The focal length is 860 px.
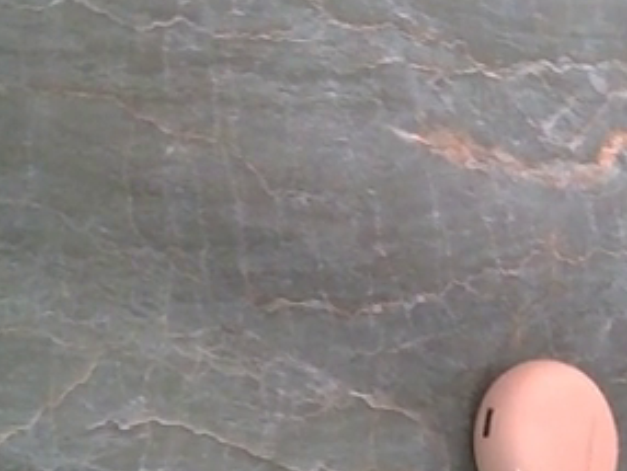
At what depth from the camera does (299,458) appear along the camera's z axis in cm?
21.7

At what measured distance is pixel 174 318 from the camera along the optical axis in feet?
0.678

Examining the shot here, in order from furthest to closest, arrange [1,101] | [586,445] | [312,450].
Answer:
[586,445] > [312,450] > [1,101]

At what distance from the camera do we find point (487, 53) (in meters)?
0.284

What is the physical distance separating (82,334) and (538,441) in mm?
127

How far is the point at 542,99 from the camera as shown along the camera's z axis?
0.966 ft

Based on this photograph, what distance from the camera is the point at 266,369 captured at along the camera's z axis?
0.712ft

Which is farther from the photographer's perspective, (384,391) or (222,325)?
(384,391)

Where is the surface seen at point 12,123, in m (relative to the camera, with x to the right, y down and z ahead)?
(-0.066, -0.024, 0.196)

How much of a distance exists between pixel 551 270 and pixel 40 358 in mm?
167

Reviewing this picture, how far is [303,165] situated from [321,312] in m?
0.040

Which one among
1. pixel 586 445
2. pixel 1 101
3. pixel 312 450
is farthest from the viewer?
pixel 586 445

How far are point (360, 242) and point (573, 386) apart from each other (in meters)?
0.077

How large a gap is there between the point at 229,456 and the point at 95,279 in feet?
0.173

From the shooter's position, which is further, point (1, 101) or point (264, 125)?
point (264, 125)

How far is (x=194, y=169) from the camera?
21.7 cm

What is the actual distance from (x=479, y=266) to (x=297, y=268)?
65 mm

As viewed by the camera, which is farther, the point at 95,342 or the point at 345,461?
the point at 345,461

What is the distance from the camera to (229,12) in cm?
23.2

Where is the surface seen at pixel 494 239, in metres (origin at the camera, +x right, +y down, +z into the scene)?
(0.057, 0.002, 0.269)

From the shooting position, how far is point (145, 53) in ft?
0.711

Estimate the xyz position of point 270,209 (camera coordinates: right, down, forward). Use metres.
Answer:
(-0.011, -0.007, 0.227)

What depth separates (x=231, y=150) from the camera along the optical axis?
224 mm
